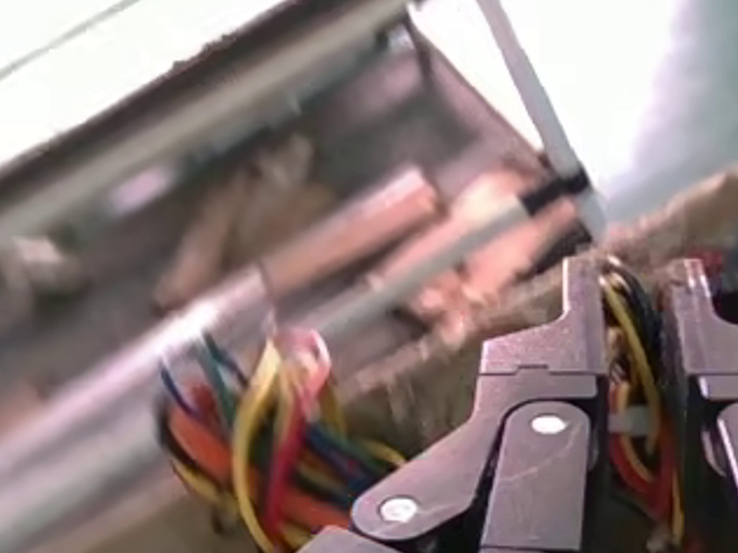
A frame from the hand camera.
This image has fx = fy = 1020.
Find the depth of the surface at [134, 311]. around 151.2 cm
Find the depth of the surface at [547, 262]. around 114.8 cm
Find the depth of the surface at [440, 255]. around 117.7 cm
